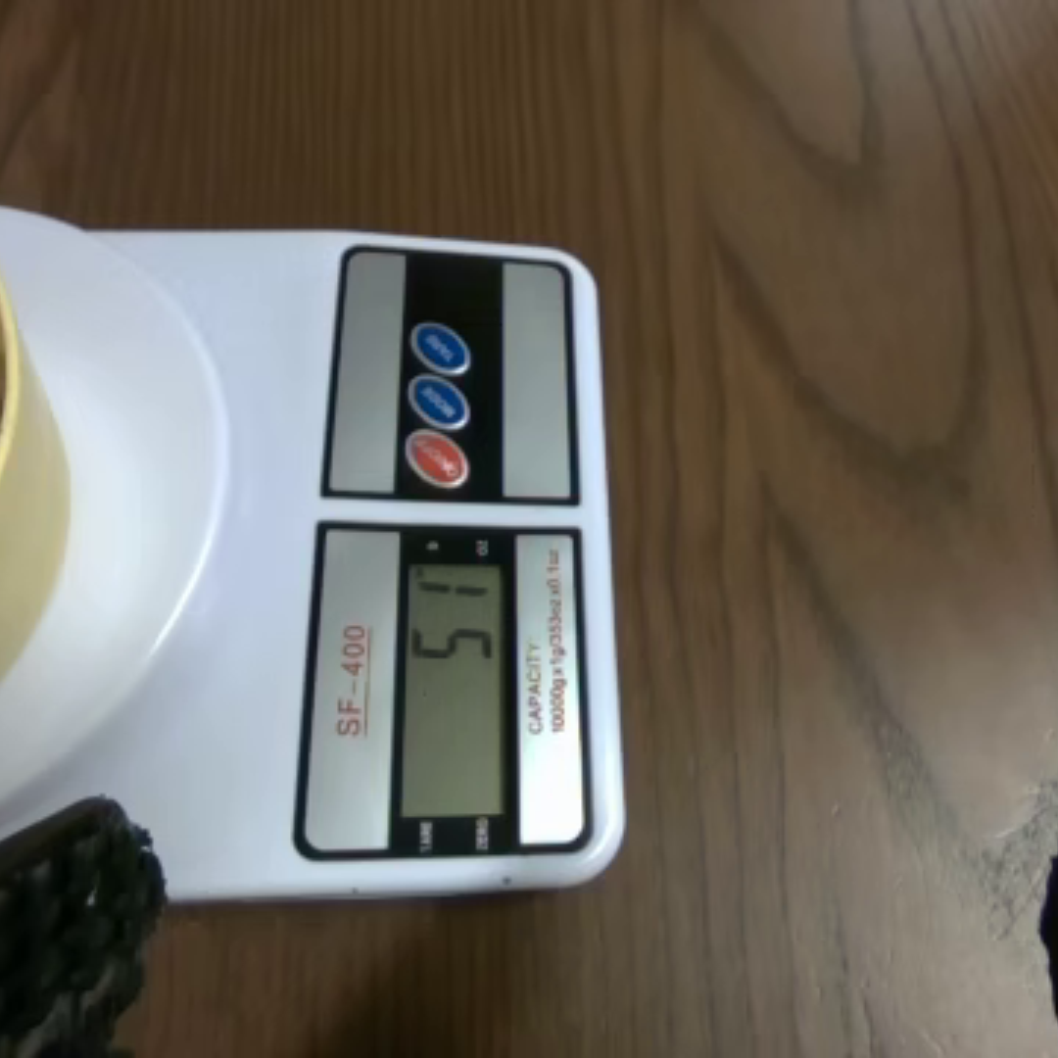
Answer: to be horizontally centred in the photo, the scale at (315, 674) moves right.
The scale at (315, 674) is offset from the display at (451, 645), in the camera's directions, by 2.5 centimeters to the left, 0.5 centimeters down and 0.8 centimeters back.
